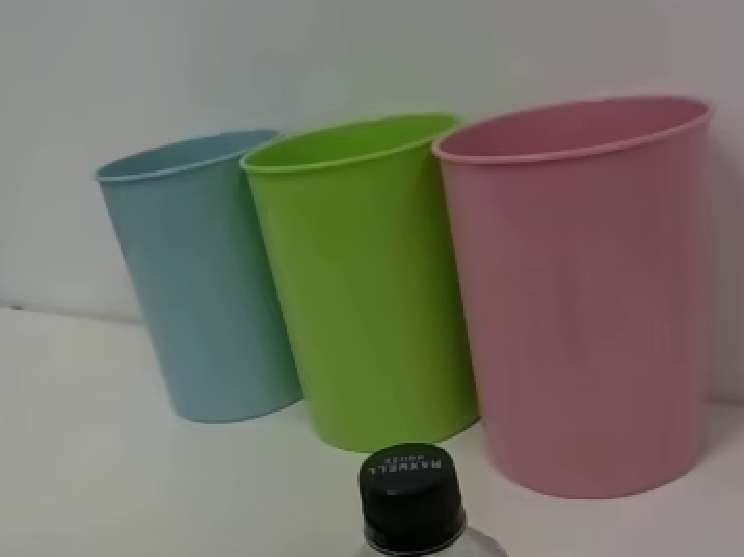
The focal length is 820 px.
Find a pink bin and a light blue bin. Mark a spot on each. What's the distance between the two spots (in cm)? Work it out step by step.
Pink bin: at (580, 267), depth ≈ 46.0 cm
Light blue bin: at (192, 244), depth ≈ 65.2 cm
Gap in the image plane ≈ 25.8 cm
Depth gap = 65.2 - 46.0 = 19.2 cm
Distance = sqrt(gap in the image plane^2 + depth gap^2) = sqrt(25.8^2 + 19.2^2) = 32.2 cm
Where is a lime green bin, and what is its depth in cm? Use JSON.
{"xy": [358, 244], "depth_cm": 55.5}
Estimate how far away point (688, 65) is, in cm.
51.6
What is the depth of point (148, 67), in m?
0.795
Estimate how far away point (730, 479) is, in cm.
52.0
